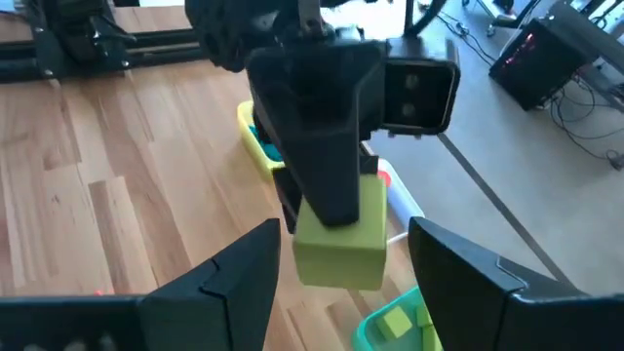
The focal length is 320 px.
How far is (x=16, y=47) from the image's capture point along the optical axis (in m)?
0.501

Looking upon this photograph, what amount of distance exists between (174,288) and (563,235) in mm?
2340

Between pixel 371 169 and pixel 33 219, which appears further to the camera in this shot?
pixel 33 219

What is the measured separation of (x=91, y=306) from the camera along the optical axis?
0.115 feet

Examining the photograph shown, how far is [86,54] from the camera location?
0.510 metres

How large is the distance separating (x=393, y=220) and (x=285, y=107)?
1.425 feet

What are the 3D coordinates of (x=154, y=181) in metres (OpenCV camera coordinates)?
(-0.241, 0.009, 0.462)

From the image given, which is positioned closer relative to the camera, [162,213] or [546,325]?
[546,325]

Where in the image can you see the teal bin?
(365, 337)

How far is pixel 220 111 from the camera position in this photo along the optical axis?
0.568m

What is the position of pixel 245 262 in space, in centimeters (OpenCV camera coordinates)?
(-1.7, 2.0, 7.2)

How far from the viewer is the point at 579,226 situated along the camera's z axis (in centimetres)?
192.6

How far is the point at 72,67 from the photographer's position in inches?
19.97

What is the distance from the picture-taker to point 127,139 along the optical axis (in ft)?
1.599

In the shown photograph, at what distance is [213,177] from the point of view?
49.3cm

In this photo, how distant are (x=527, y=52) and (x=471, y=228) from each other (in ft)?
5.287

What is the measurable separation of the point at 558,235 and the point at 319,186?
2247 mm

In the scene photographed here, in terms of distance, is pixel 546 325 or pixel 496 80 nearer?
pixel 546 325
